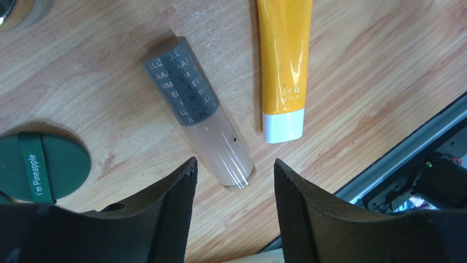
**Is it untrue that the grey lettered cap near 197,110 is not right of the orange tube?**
no

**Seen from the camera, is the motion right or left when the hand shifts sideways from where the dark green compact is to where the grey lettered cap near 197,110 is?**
right

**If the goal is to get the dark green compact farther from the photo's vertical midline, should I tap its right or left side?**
right

